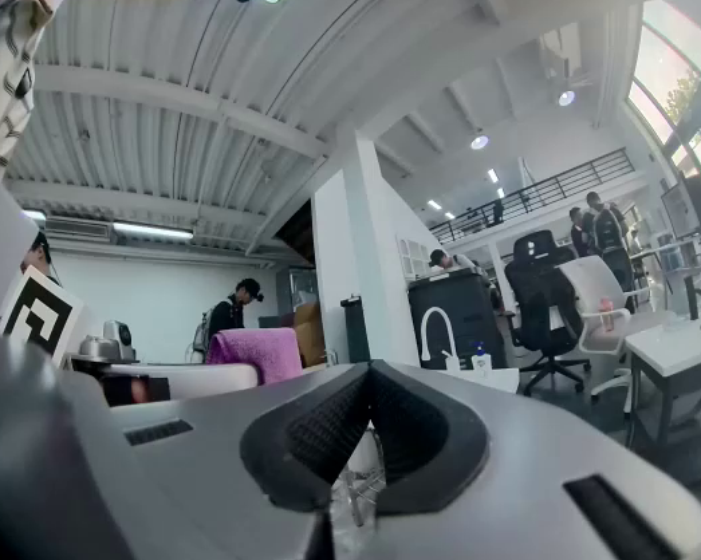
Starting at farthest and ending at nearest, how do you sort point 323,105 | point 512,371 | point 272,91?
1. point 323,105
2. point 272,91
3. point 512,371

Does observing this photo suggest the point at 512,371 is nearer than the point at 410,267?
Yes

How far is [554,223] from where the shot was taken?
141.63 inches

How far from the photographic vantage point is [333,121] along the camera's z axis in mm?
1571

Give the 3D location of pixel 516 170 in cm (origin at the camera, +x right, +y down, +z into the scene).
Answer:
(475.0, -308.8, 421.5)

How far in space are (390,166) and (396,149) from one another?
565 millimetres

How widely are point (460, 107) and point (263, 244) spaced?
5887 millimetres

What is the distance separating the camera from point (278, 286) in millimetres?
3068

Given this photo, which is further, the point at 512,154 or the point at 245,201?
the point at 512,154

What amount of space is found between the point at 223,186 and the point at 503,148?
6.723 metres

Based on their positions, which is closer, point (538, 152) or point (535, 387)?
point (535, 387)

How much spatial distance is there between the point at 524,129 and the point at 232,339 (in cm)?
719.8

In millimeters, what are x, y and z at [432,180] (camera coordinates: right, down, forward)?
(2640, -3245, 5790)

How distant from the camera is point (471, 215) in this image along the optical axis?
5456mm

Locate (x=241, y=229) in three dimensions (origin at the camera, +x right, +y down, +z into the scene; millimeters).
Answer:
(-1910, -848, 3282)

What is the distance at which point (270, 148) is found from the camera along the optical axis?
5.827 feet

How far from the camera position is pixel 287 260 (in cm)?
406.8

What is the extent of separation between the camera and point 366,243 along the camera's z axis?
1.314 meters

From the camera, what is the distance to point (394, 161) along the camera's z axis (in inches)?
210.73

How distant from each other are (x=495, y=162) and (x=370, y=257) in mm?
6003

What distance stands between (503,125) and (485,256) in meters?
3.906

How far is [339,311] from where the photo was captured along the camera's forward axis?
6.901 ft

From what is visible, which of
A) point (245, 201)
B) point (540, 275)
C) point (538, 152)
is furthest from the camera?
point (538, 152)
